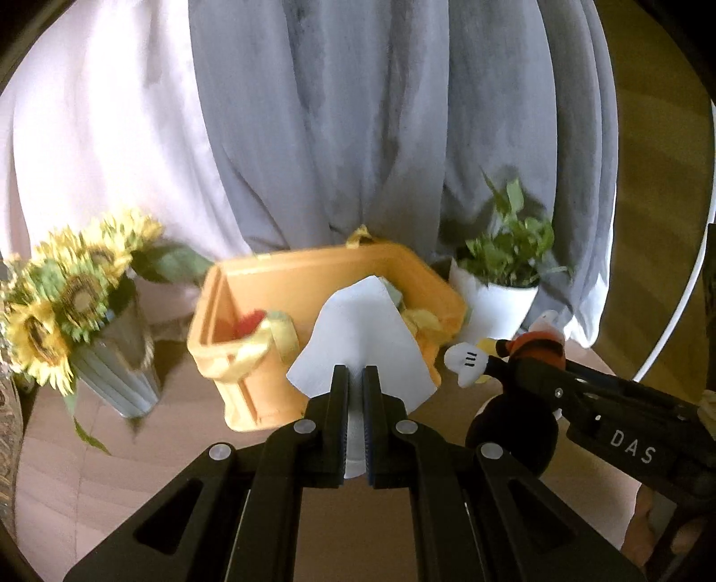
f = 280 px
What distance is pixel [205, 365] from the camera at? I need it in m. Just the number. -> 0.220
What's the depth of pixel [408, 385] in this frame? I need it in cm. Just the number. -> 13.1
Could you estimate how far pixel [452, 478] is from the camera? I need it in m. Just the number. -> 0.054
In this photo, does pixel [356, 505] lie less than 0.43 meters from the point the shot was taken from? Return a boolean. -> True
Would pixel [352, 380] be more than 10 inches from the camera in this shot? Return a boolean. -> False
